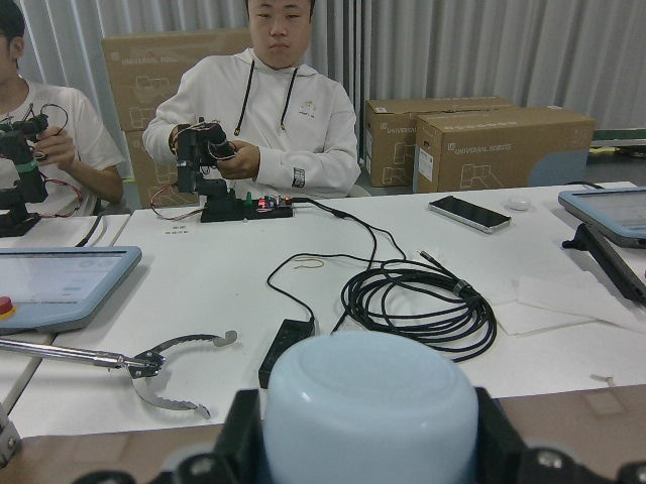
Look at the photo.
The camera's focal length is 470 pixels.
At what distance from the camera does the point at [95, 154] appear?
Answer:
Estimated at 1.36 m.
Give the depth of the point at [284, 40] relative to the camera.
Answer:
I'd say 1.28 m.
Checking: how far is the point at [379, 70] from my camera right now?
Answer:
3.14 m from the camera.
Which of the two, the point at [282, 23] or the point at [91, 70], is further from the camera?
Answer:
Farther: the point at [91, 70]
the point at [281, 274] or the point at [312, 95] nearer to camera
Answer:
The point at [281, 274] is the nearer one.
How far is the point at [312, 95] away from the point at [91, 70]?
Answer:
About 2.16 m apart.
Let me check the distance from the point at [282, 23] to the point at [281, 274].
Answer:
My estimate is 0.78 m.
